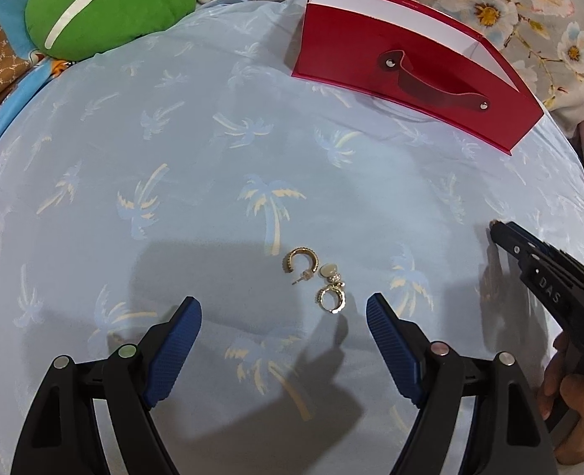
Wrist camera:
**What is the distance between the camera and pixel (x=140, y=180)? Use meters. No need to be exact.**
0.16 m

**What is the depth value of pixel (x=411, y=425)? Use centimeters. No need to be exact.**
11 cm

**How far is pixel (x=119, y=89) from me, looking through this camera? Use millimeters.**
209 mm

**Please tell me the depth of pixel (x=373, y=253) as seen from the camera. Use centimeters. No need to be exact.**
16 cm

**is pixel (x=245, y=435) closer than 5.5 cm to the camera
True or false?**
false

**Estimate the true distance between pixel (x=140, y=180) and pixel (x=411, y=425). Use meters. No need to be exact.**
0.24 m

